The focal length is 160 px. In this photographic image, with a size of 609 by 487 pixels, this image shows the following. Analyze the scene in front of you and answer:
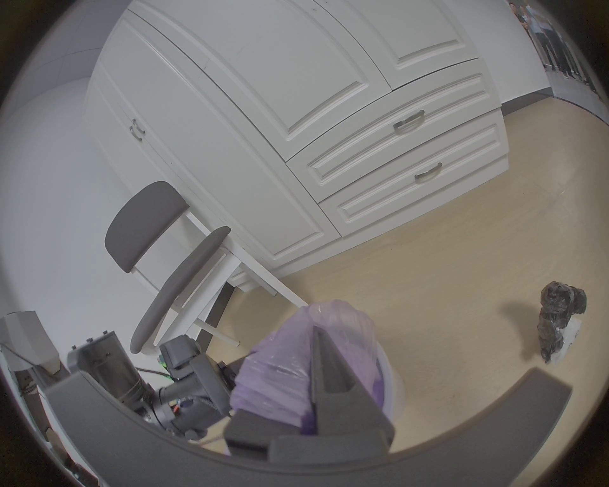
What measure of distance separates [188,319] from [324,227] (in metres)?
0.54

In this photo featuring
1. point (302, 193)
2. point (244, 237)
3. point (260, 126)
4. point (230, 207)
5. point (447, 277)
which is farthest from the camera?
point (244, 237)

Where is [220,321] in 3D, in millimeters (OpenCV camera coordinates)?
(-591, 544, 1013)

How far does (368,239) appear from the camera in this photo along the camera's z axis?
67.0cm

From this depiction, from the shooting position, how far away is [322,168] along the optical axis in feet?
1.65

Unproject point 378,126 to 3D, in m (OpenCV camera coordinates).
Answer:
(0.216, -0.341, 0.393)

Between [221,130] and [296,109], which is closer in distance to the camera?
[296,109]

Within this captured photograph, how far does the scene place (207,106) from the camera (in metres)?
0.40

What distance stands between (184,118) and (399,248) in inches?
35.98

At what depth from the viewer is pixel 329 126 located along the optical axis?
1.381 ft

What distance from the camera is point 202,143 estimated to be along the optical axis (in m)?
0.48

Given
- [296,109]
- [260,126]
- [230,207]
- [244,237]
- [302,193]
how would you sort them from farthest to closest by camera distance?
[244,237] > [230,207] > [302,193] > [260,126] > [296,109]

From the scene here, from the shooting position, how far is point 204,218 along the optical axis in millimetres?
699

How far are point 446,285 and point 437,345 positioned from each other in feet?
0.52

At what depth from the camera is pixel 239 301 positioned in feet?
3.40

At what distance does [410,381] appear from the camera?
0.826ft

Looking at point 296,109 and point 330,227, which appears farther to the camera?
point 330,227

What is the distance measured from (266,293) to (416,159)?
92.6 cm

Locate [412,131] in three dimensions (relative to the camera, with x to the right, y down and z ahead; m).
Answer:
(0.323, -0.337, 0.377)

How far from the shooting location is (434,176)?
45.2cm

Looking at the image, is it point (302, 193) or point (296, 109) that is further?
point (302, 193)

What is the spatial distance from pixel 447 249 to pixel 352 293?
1.118 ft

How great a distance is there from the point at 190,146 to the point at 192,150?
1.5 centimetres
